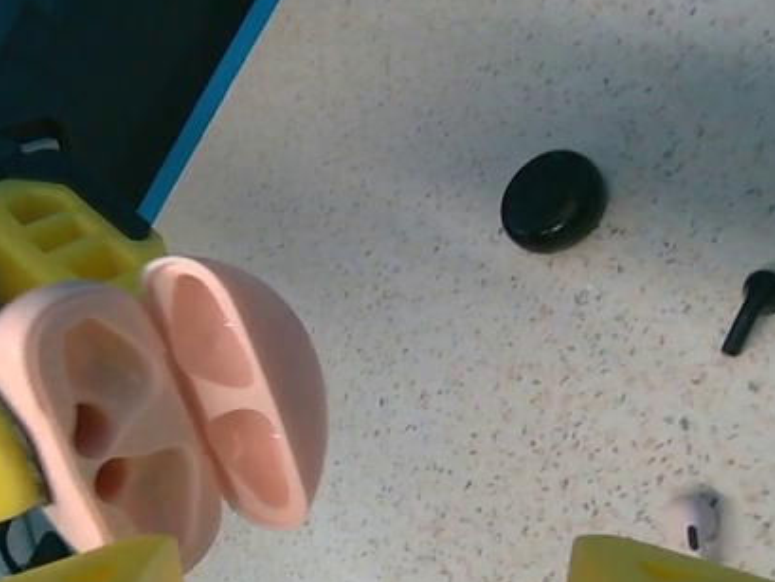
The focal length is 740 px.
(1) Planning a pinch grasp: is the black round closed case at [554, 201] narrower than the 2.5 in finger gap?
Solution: Yes.
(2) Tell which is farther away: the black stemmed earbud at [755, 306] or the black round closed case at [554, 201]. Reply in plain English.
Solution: Depth comparison of the black stemmed earbud at [755, 306] and the black round closed case at [554, 201]: the farther is the black round closed case.
